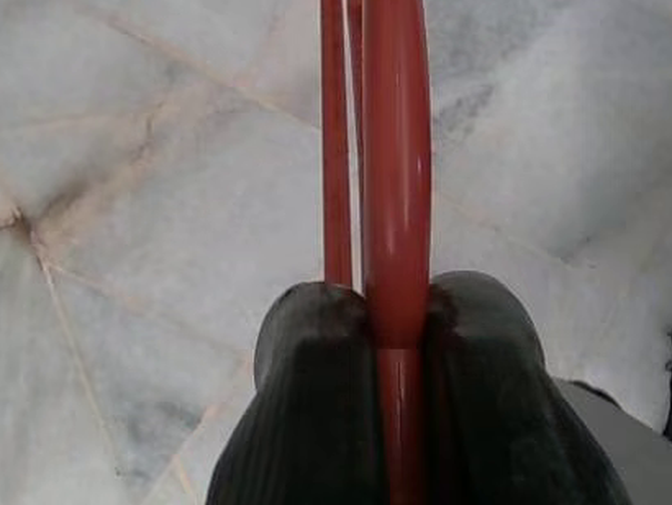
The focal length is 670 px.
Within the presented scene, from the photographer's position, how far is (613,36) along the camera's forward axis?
62.6 cm

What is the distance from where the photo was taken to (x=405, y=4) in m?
0.085

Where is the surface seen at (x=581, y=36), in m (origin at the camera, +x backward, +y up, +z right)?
(-0.628, 0.204, 0.233)

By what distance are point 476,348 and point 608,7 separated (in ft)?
2.135

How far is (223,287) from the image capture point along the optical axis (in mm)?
625

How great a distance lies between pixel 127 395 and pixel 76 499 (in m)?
0.115

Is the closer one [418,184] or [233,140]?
[418,184]

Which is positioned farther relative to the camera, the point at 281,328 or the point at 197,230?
the point at 197,230

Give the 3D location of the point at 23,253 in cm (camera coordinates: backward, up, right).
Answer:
(-64.0, -0.1, -30.1)

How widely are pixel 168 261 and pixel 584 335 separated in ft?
1.316

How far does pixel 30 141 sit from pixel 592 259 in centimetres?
55.3

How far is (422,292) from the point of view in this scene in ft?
0.269

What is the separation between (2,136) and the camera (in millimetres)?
647

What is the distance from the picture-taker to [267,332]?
0.095m

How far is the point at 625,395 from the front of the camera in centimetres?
61.4

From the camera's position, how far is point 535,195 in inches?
24.75
